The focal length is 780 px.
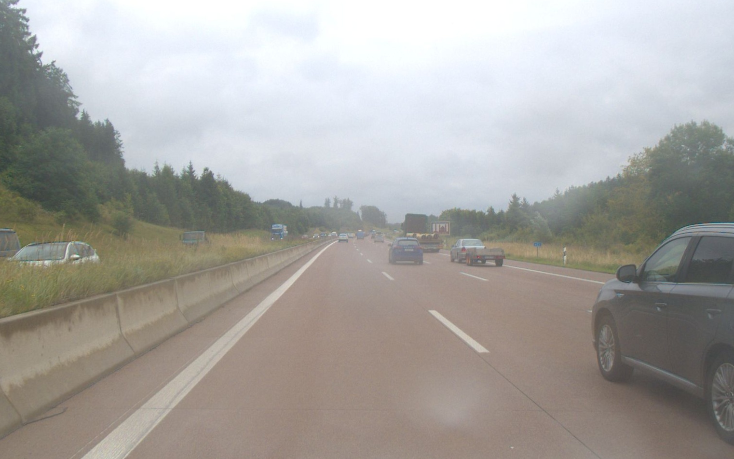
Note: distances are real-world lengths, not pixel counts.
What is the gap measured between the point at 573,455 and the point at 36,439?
4014mm

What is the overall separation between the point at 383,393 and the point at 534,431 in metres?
1.90

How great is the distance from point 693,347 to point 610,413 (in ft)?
3.03

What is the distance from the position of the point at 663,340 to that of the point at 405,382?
2646 mm

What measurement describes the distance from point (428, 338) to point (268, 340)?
2.46 metres

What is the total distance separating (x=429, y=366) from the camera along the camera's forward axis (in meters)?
9.48

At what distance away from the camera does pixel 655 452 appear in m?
5.69

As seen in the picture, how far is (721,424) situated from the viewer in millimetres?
6712

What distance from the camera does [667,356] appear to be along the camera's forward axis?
726cm

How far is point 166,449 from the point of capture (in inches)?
222

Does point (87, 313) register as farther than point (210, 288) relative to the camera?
No

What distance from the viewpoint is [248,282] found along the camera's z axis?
22531 mm

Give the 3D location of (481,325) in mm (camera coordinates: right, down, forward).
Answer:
(2032, 1623, 13822)

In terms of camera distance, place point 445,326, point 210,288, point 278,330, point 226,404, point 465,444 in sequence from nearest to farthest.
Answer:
point 465,444 → point 226,404 → point 278,330 → point 445,326 → point 210,288

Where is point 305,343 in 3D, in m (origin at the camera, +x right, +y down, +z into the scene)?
(-0.91, 1.60, 11.46)

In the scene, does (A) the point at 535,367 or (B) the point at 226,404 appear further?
(A) the point at 535,367

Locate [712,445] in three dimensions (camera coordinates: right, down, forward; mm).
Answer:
(2637, 1567, 5968)

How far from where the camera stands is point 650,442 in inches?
232

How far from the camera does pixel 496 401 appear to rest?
7.51 m

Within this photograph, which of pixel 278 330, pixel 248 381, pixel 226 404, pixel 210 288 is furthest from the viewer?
pixel 210 288

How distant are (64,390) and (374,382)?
122 inches

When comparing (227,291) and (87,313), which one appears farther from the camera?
(227,291)

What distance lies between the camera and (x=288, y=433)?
20.1ft
